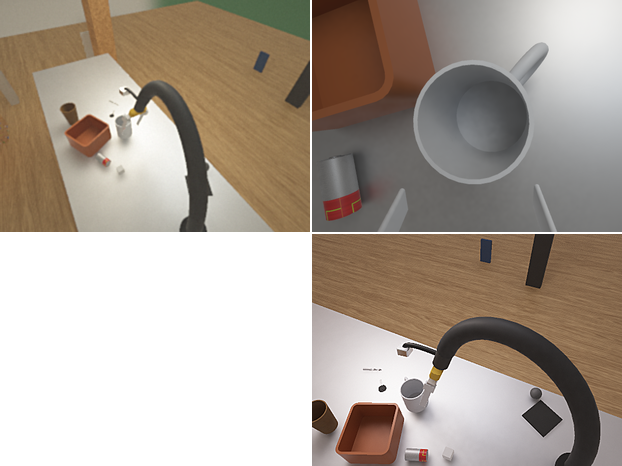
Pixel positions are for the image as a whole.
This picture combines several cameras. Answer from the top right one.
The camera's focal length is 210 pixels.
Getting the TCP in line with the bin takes 13.9 cm left and 9.3 cm up.
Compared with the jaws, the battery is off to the left.
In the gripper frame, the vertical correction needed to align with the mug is 2.5 cm up.
